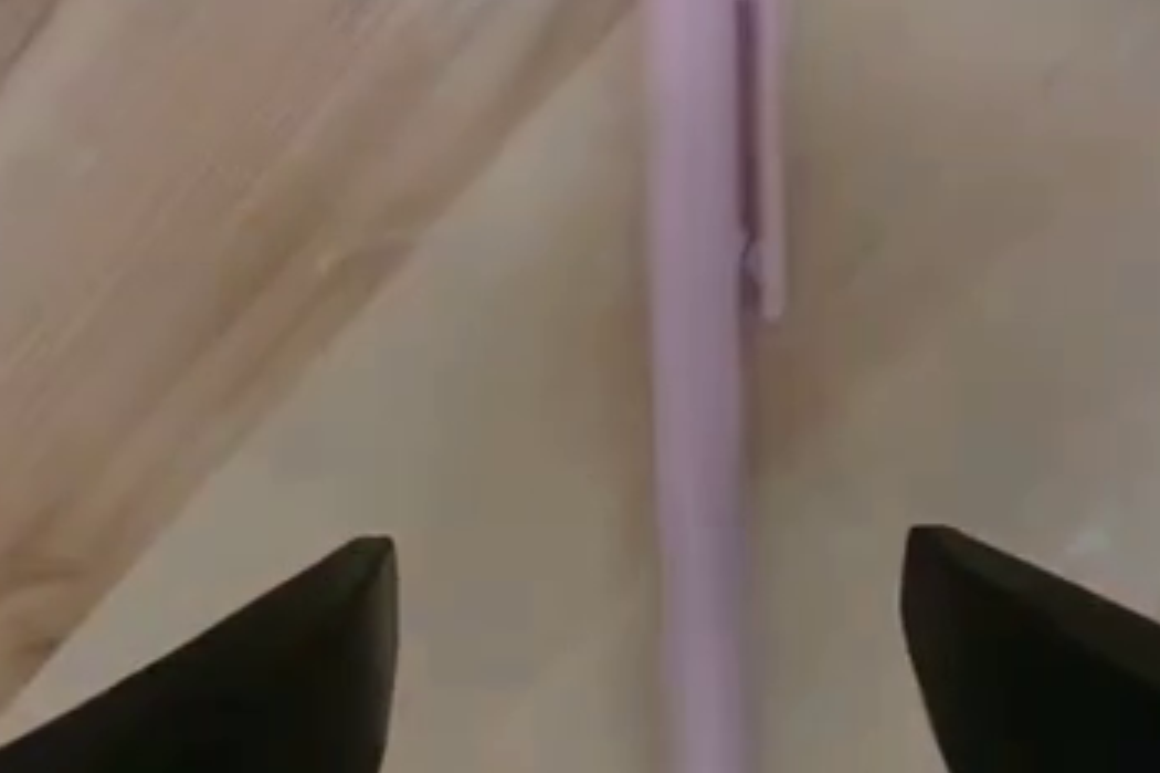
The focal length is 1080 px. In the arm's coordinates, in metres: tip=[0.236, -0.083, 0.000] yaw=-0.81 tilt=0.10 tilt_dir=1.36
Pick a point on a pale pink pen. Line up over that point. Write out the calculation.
Pale pink pen: at (694, 280)
Spot straight below the gripper: (640, 536)
Error right in the picture ~ 0.005 m
Error up in the picture ~ 0.028 m
Picture right, in the arm's axes = (cos(yaw), sin(yaw)) = (cos(-0.81), sin(-0.81)) = (0.689, -0.724)
Picture up, in the arm's axes = (-sin(yaw), cos(yaw)) = (0.724, 0.689)
Move = error right * picture right + error up * picture up = 0.005 * (0.689, -0.724) + 0.028 * (0.724, 0.689) = (0.024, 0.016) m
New position = tip + move = (0.236, -0.083) + (0.024, 0.016) = (0.260, -0.067) m
Length of the move = sqrt(0.024**2 + 0.016**2) = 0.029 m
Already lined up (within 0.02 m)? 0.029 >= 0.02, so no
